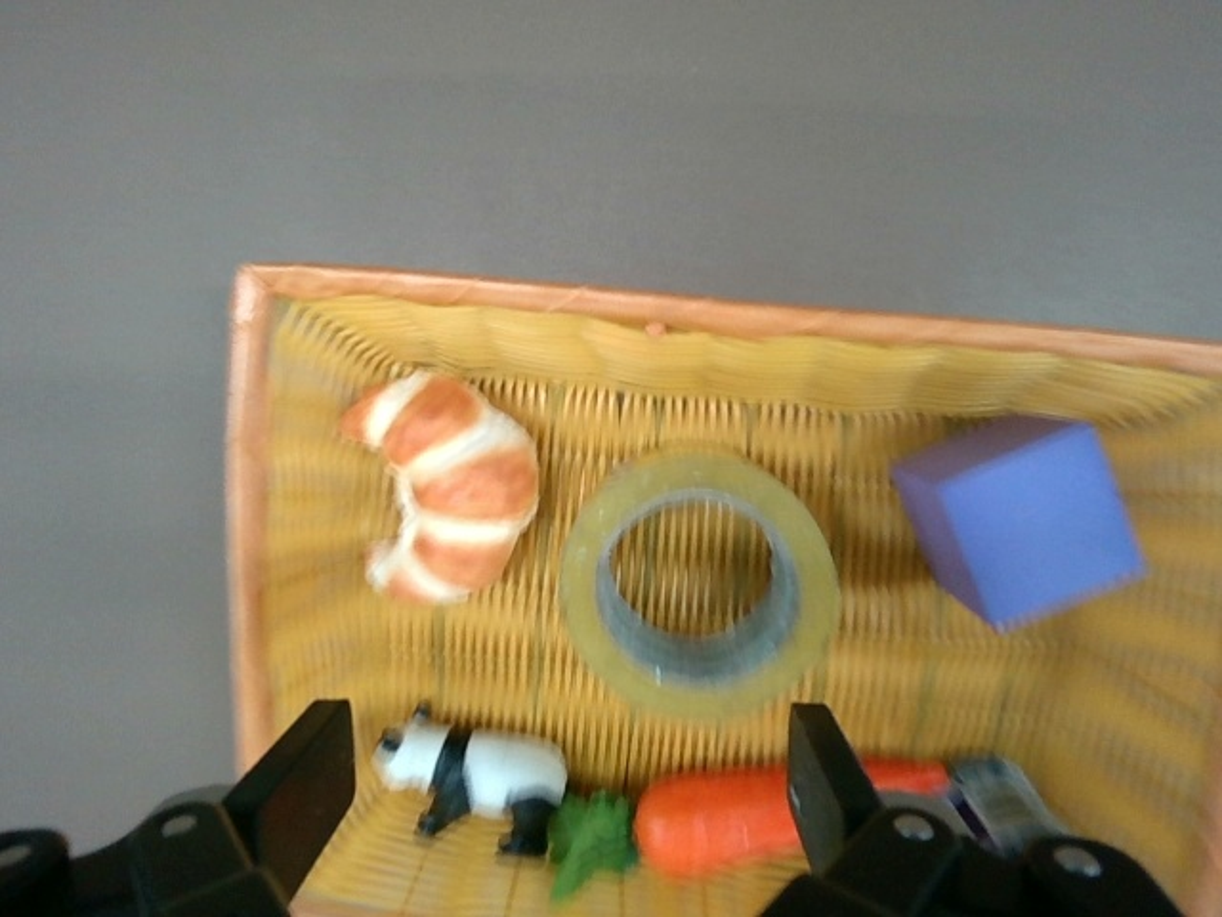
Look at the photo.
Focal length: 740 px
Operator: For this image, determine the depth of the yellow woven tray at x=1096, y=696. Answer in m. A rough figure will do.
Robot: 0.32 m, roughly.
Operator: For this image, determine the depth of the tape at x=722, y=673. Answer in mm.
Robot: It's 310 mm away.
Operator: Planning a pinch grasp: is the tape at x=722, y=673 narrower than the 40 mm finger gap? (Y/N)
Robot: N.
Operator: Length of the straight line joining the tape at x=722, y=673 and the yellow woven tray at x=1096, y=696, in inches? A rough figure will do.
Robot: It's about 7 in.
